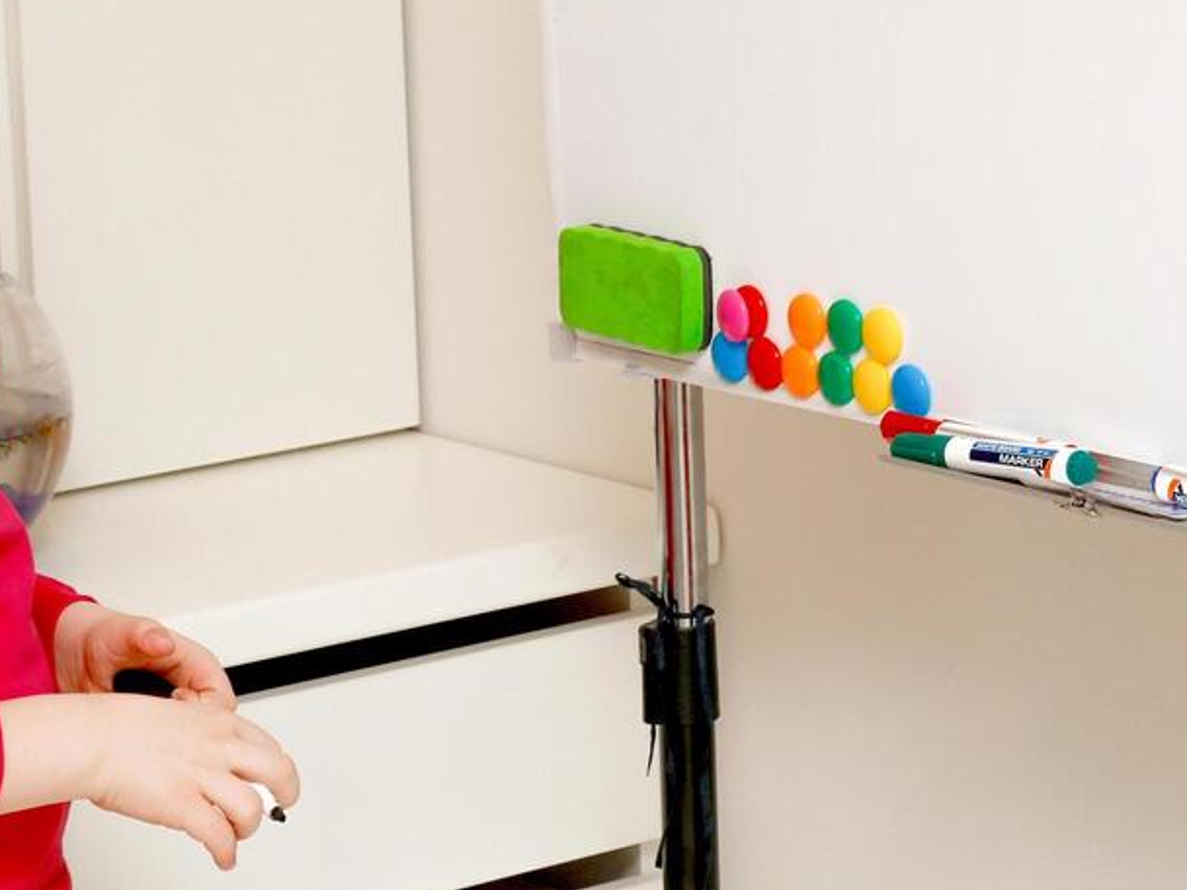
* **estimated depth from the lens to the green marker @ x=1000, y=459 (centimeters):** 229.4
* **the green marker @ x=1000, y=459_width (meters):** 0.020
